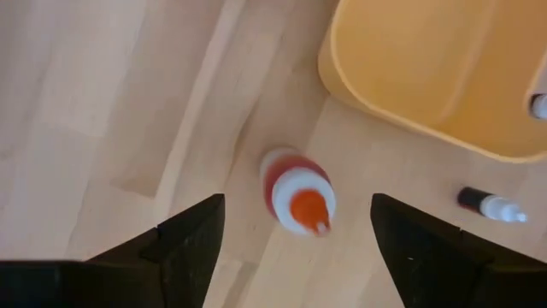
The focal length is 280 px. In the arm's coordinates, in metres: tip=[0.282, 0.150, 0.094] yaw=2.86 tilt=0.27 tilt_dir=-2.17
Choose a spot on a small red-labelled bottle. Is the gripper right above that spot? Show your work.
Small red-labelled bottle: pixel (299, 192)
Going straight down, the gripper lands at: (300, 202)
Offset right in the picture ≈ 0.000 m
Offset up in the picture ≈ 0.003 m
Picture right, in the arm's axes = (cos(yaw), sin(yaw)) = (cos(2.86), sin(2.86)) = (-0.961, 0.278)
Picture up, in the arm's axes = (-sin(yaw), cos(yaw)) = (-0.278, -0.961)
Move = offset right × picture right + offset up × picture up = 0.000 × (-0.961, 0.278) + 0.003 × (-0.278, -0.961) = (-0.001, -0.003) m
Goal = tip + move = (0.282, 0.150) + (-0.001, -0.003) = (0.281, 0.147) m
Distance to move = √((-0.001)² + (-0.003)²) = 0.003 m
Lined up (within 0.02 m)? 0.003 < 0.02, so yes
